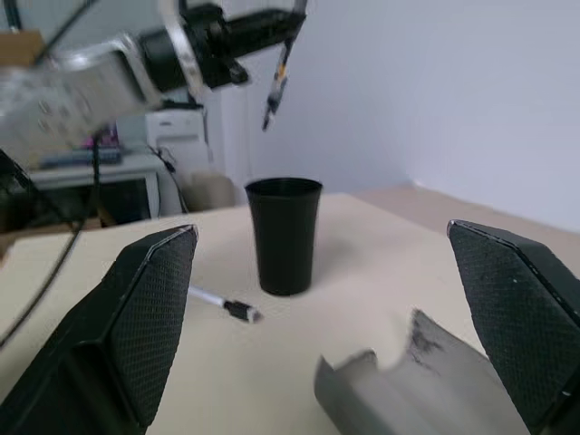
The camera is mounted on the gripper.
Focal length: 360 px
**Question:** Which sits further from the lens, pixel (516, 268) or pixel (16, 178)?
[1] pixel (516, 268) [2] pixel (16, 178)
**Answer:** [2]

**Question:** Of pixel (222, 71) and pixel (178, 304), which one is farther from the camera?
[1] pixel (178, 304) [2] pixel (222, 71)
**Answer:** [2]

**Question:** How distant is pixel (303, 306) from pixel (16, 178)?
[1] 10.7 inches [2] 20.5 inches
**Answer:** [1]

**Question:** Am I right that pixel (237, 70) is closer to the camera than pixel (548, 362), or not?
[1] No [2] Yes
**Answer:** [1]

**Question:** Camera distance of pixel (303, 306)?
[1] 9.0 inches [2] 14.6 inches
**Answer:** [2]

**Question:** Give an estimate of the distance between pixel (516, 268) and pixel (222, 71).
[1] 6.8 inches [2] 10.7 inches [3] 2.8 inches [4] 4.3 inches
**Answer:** [2]

